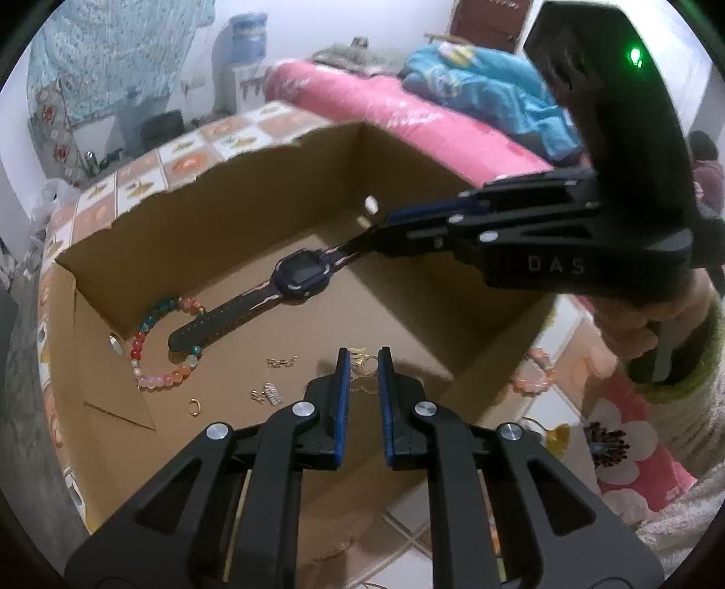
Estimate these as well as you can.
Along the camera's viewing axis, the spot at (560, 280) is 2.7 inches out.
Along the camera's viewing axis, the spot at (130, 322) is 7.4 inches out.
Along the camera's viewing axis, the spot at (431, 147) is 15.9 inches out.
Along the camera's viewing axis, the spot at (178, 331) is 7.6 inches out.
